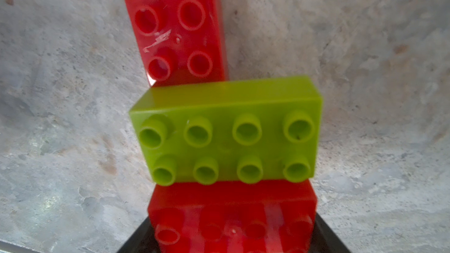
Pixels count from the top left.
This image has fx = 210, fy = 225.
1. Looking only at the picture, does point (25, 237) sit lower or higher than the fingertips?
lower
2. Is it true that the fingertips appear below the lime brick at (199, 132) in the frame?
yes
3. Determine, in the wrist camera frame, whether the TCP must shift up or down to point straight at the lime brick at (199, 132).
up
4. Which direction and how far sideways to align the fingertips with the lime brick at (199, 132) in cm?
left: 1.1
